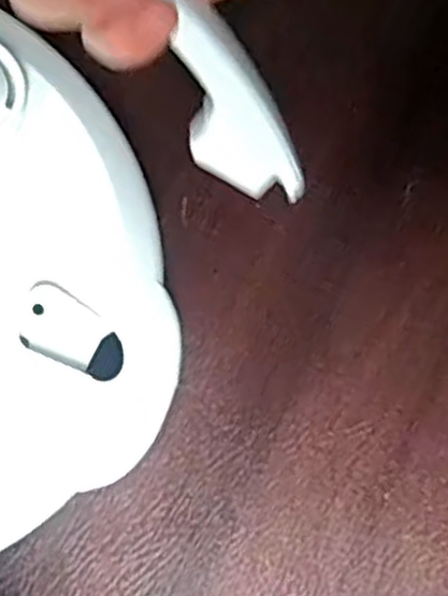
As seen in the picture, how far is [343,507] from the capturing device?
0.299 meters

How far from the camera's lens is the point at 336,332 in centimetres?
31.7

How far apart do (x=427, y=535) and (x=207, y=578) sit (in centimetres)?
7.9

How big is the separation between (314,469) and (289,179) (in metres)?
0.117

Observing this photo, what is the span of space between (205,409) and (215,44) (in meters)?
0.146

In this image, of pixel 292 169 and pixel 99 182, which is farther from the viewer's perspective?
pixel 99 182

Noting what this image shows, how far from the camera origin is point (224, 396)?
30.8cm

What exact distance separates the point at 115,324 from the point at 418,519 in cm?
12.8

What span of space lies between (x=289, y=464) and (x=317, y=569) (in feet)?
0.119

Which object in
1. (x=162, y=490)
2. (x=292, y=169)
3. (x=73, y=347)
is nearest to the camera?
(x=292, y=169)

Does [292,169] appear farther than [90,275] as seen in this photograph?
No

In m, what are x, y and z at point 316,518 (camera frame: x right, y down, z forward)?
(0.032, 0.078, 0.297)

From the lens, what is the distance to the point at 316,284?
319 mm

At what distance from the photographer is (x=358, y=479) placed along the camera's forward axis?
302 mm

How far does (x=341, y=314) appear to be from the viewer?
0.318 m

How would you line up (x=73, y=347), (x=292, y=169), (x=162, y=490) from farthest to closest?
(x=162, y=490) > (x=73, y=347) > (x=292, y=169)

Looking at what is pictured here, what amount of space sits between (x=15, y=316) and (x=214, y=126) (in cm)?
9.1

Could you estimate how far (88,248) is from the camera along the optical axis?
278 millimetres

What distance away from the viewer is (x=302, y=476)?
0.989 ft

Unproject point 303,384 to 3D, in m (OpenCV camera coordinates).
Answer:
(0.030, 0.032, 0.311)

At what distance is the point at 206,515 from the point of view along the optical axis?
0.971 ft

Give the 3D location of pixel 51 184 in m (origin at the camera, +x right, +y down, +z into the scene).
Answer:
(-0.060, -0.039, 0.272)
